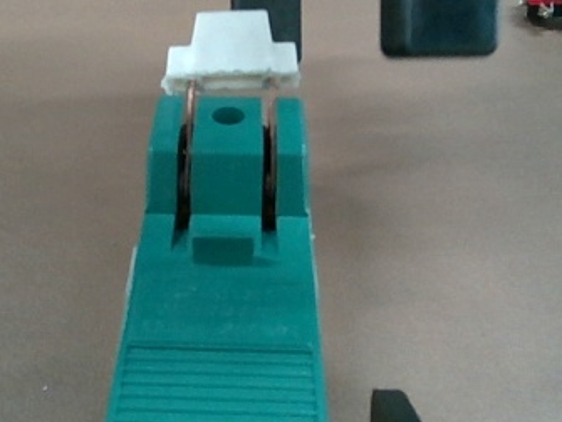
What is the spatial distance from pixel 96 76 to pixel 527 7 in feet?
0.708

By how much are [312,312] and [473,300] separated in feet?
0.219

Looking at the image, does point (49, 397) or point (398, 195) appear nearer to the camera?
point (49, 397)

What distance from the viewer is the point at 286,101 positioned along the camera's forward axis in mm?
181

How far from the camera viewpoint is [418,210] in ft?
0.728

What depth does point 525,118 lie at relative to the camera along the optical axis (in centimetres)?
26.8

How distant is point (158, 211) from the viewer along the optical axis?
165 millimetres

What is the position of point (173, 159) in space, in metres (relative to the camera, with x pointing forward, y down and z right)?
(0.161, -0.013, -0.027)

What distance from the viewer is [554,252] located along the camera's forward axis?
0.209 meters

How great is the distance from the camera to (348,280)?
0.196 meters

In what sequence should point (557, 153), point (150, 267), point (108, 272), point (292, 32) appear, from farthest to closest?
point (557, 153) > point (292, 32) > point (108, 272) > point (150, 267)

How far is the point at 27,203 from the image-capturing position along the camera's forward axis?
8.41 inches

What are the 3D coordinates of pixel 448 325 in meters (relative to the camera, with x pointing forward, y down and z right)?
(0.185, 0.031, 0.045)

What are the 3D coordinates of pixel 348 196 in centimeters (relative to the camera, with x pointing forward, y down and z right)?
(22.5, -0.5, 2.2)

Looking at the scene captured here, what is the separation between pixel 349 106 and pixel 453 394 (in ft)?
0.445

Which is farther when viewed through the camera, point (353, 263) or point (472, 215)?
point (472, 215)

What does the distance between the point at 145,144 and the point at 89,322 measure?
86mm

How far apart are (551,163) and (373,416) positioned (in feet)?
0.456

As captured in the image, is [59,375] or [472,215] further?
[472,215]

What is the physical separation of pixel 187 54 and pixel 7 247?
82 mm

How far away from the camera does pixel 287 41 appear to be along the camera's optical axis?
0.707 ft

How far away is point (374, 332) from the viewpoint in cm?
18.2

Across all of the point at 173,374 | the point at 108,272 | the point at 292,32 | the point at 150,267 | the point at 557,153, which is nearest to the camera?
the point at 173,374
